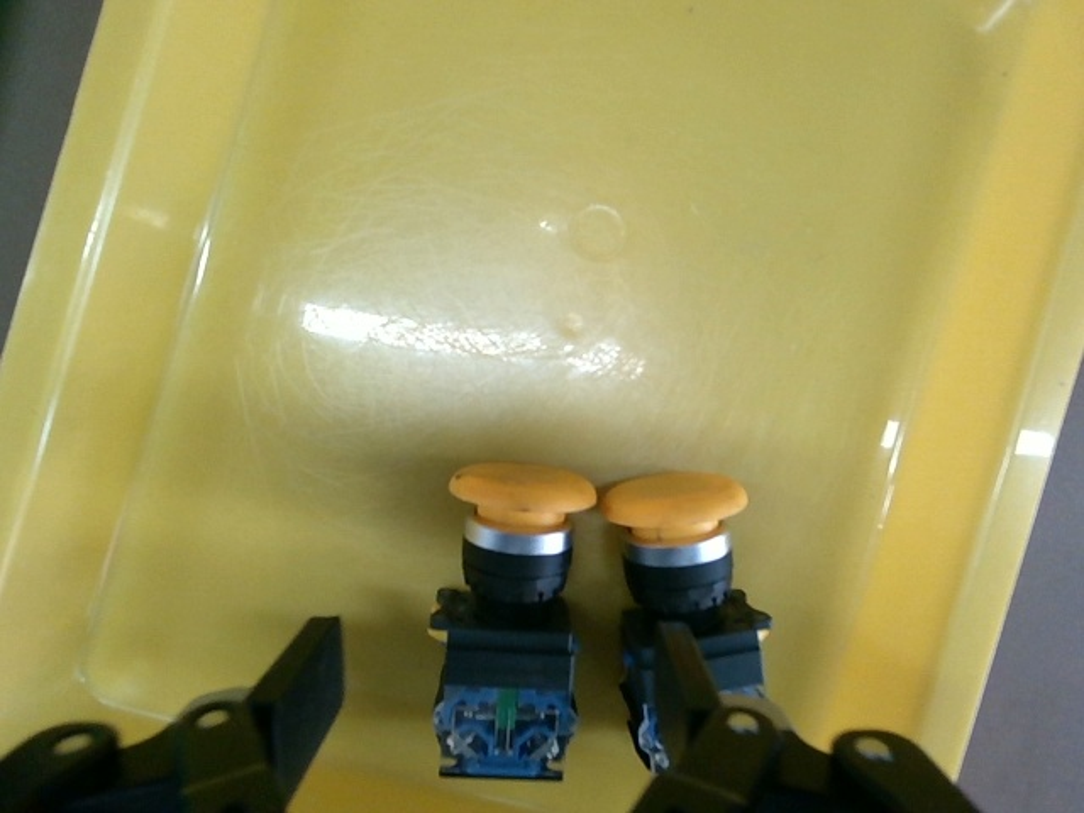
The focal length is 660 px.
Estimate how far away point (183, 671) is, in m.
0.19
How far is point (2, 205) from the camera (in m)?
0.18
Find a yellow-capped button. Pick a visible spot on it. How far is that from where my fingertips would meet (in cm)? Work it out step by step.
Where the fingertips would meet: at (503, 648), depth: about 16.4 cm
Yellow-capped button: at (674, 507), depth: about 17.0 cm
Forward = object depth - fingertip depth = 17.0 - 16.4 = 0.6 cm
Right of the fingertips: about 4.4 cm
Down from the fingertips: about -3.4 cm
Straight-line distance = sqrt(forward^2 + right^2 + down^2) = sqrt(0.6^2 + 4.4^2 + (-3.4)^2) = 5.6 cm
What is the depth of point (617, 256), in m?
0.19
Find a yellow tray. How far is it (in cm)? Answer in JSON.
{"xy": [370, 246], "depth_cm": 18.8}
